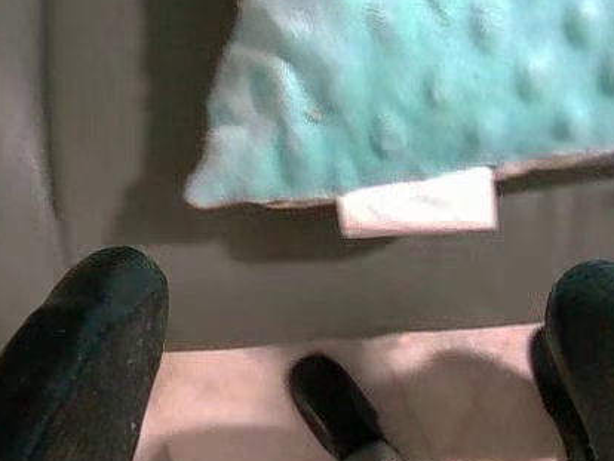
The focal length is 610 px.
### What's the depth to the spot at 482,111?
19.2 centimetres

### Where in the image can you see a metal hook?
no metal hook visible

